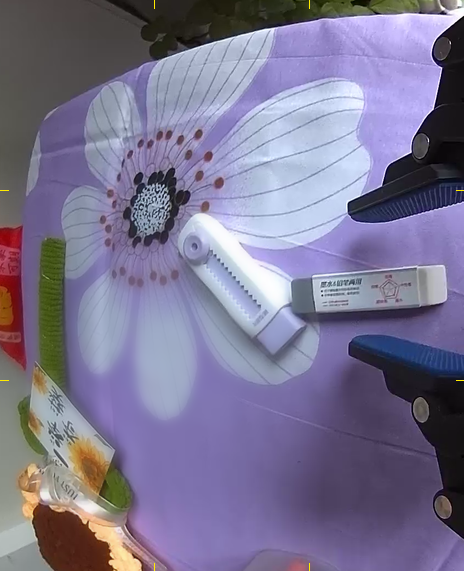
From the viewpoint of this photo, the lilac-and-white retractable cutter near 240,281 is 15.4 centimeters away.
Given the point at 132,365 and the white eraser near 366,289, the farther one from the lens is the point at 132,365.
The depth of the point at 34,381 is 26.1 centimeters.
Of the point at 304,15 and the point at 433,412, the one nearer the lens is the point at 433,412.
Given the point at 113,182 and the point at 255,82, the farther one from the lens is the point at 113,182.
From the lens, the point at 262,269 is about 15.6 centimeters away.
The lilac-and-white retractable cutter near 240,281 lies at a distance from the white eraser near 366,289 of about 5.7 centimeters.
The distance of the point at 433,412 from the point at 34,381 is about 30.6 centimeters.
